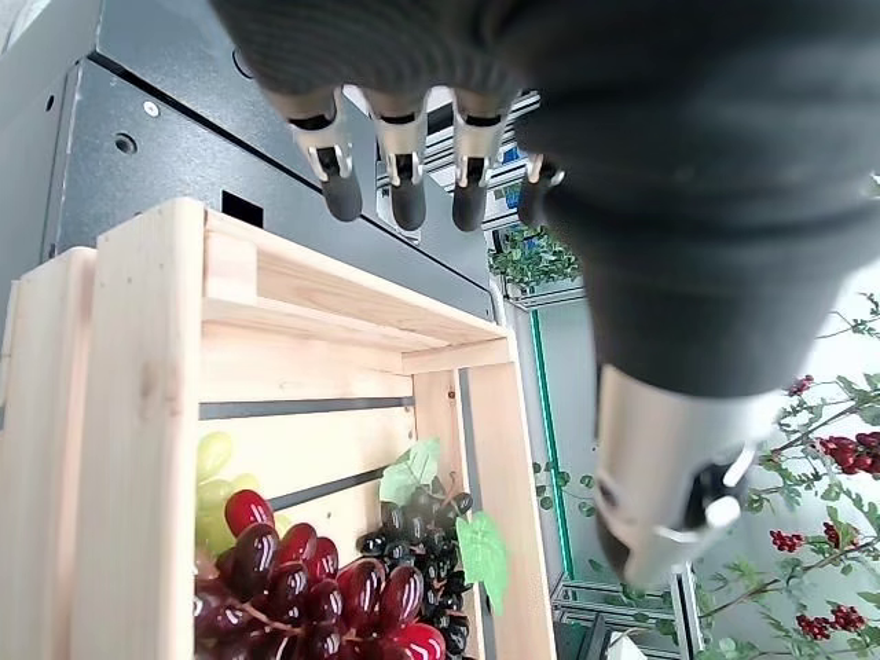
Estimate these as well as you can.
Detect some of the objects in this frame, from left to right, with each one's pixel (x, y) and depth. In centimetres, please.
- gray metal cabinet: [112, 110], 26.3 cm
- red grape bunch: [270, 596], 18.4 cm
- wooden crate: [321, 370], 36.6 cm
- red grape bunch: [421, 534], 37.0 cm

